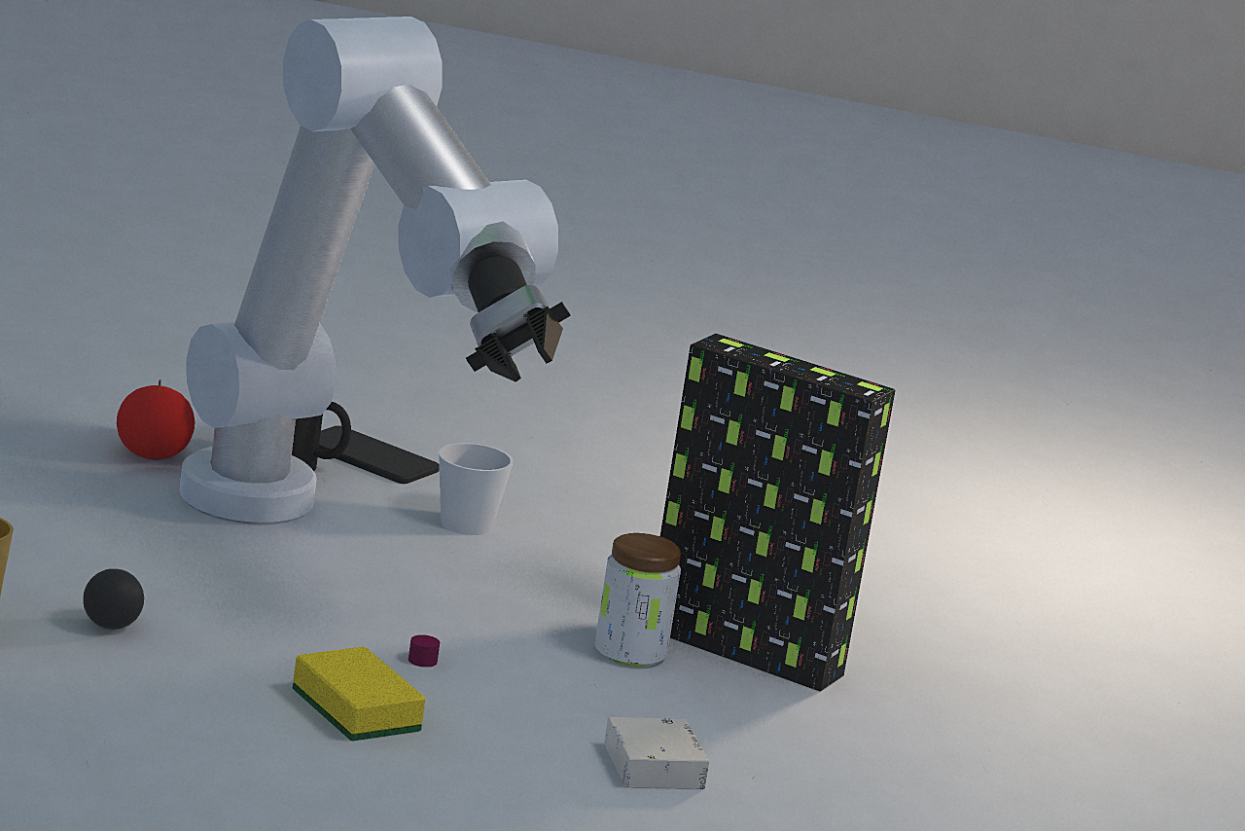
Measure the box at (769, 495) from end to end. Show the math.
Physical size ≈ 30.7 cm
Edge pixels: (739, 661), (794, 358)
Apparent size = √((794 - 739)² + (661 - 358)²) = 308 px
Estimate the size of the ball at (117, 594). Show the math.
Physical size ≈ 5.6 cm
Edge pixels: (92, 620), (134, 577)
Apparent size = √((134 - 92)² + (620 - 577)²) = 60 px
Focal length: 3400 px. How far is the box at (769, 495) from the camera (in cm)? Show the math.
Depth = focal length · physical size / apparent size = 3400 · 30.7 / 308 = 338.9 cm
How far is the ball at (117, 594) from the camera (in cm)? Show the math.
Depth = focal length · physical size / apparent size = 3400 · 5.6 / 60 = 317.3 cm
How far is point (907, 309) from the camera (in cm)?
448.5
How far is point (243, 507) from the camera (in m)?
3.463
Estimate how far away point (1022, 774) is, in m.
3.172
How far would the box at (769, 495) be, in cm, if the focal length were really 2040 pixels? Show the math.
Depth = focal length · physical size / apparent size = 2040 · 30.7 / 308 = 203.3 cm
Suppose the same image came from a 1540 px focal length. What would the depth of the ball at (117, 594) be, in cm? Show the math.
Depth = focal length · physical size / apparent size = 1540 · 5.6 / 60 = 143.7 cm
